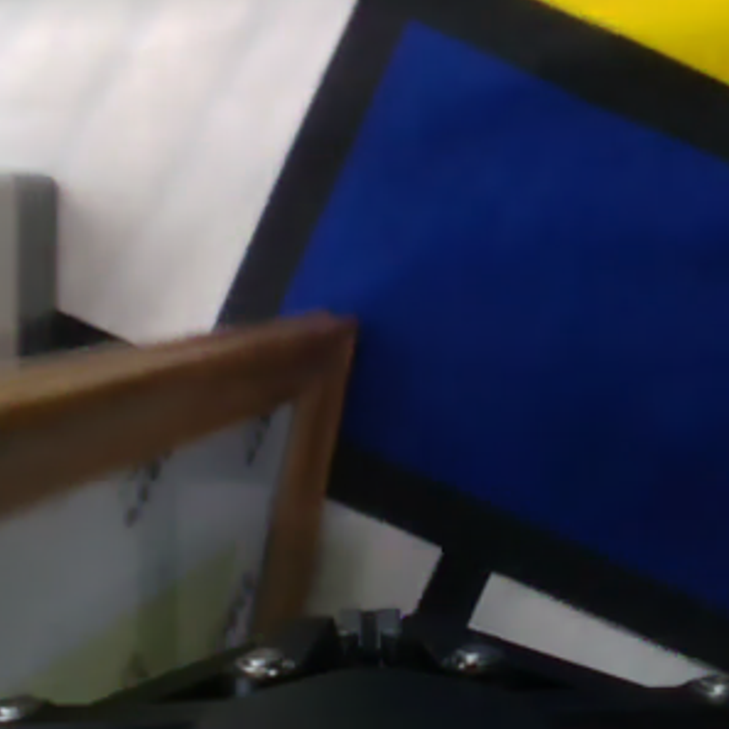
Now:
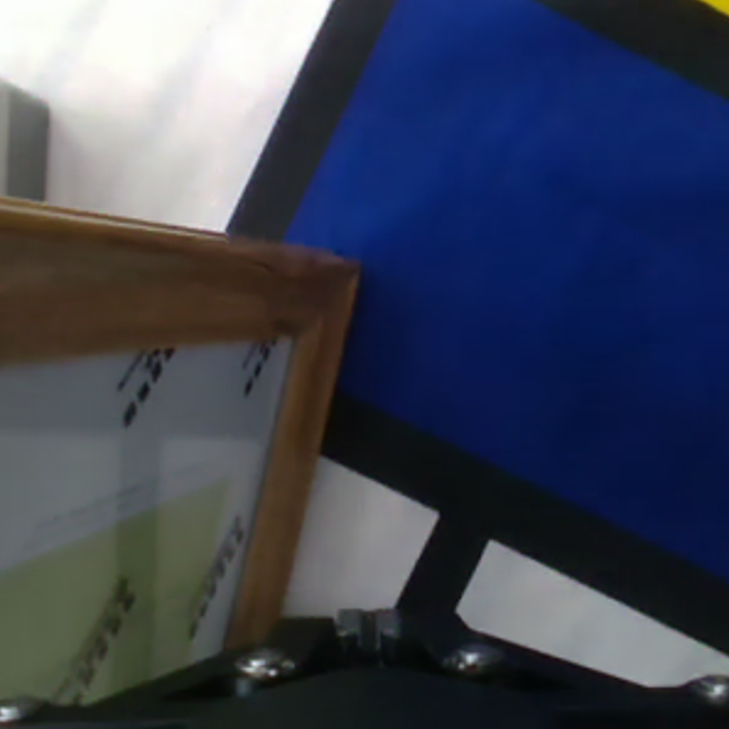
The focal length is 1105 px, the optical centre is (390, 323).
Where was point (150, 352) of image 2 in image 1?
[148, 459]
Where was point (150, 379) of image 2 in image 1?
[149, 480]
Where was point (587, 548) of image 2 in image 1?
[584, 586]
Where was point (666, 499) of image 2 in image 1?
[658, 538]
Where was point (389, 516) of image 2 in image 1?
[395, 551]
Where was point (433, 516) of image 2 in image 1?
[436, 551]
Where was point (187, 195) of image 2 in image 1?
[191, 261]
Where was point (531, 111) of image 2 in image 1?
[518, 172]
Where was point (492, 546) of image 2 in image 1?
[494, 577]
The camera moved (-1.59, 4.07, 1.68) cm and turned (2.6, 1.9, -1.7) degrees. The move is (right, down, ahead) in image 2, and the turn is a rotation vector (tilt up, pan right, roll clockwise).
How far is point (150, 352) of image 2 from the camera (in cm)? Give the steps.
Same point in image 1: (148, 459)
Lens distortion: small
With the camera's turn undone = (148, 459) rotated by (-2.6, -1.9, 1.7) degrees = (103, 504)
Disparity in y = 504 − 352 = 152 px
Pixels from centre = 504 − 323 = 181 px
Depth = (focal length × move down − pixels from centre × move ahead) / disparity = (1105 × 4.07 − 181 × 1.68) / 152 = (4497.35 − 304.08) / 152 = 4193.27 / 152 = 27.6 cm
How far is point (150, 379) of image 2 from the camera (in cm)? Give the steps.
Same point in image 1: (149, 480)
Lens distortion: small
With the camera's turn undone = (149, 480) rotated by (-2.6, -1.9, 1.7) degrees = (103, 525)
Disparity in y = 525 − 379 = 146 px
Pixels from centre = 525 − 323 = 202 px
Depth = (focal length × move down − pixels from centre × move ahead) / disparity = (1105 × 4.07 − 202 × 1.68) / 146 = (4497.35 − 339.36) / 146 = 4157.99 / 146 = 28.5 cm
